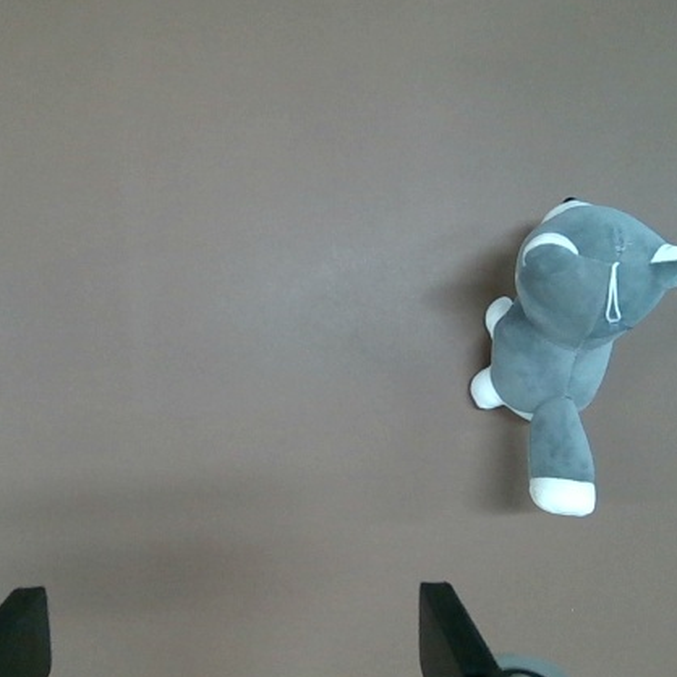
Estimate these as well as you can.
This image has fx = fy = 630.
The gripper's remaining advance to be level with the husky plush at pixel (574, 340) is 0.357 m.
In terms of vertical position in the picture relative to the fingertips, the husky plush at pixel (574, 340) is further up.
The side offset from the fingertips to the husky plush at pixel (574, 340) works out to 0.261 m to the right.
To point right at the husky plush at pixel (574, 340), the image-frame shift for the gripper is up.
